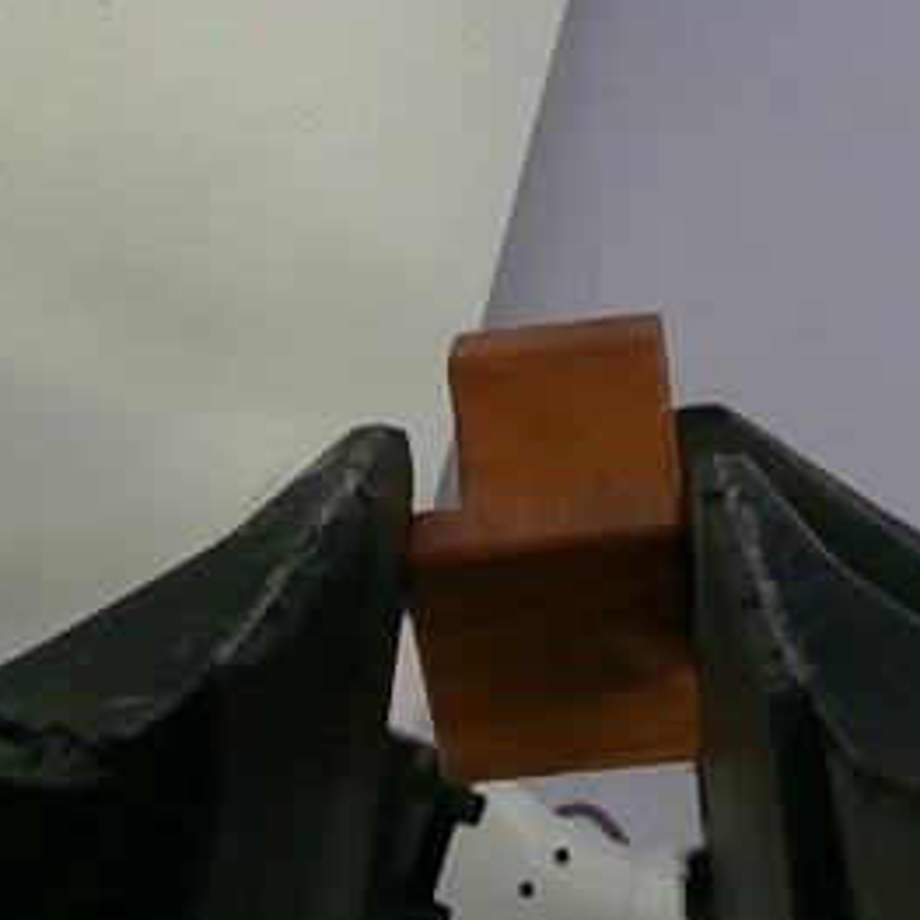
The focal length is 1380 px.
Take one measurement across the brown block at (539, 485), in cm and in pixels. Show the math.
Real size ≈ 5.1 cm
Edge pixels: (525, 331), (567, 770)
Size in the image = √((567 - 525)² + (770 - 331)²) = 441 px
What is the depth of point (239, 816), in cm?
7.9
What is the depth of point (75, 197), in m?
0.49
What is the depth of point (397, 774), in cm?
57.7
